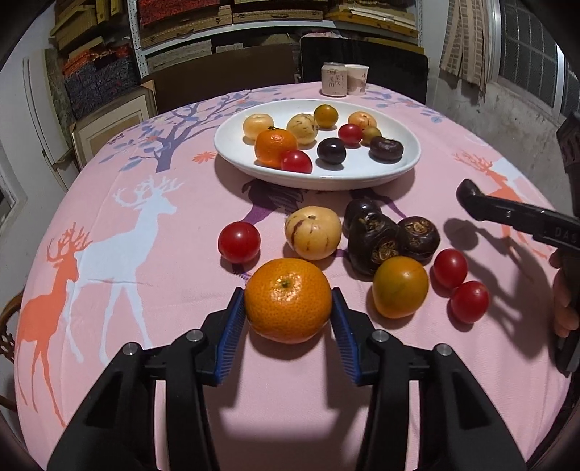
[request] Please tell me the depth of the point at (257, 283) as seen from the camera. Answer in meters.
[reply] 0.107m
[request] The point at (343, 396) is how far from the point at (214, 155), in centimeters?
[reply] 30.2cm
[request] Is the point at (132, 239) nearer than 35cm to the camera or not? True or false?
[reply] true
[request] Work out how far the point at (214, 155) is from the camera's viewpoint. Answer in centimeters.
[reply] 28.0cm
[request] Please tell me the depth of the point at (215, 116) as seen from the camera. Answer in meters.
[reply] 0.402m
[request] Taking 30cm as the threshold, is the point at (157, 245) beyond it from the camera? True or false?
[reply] false
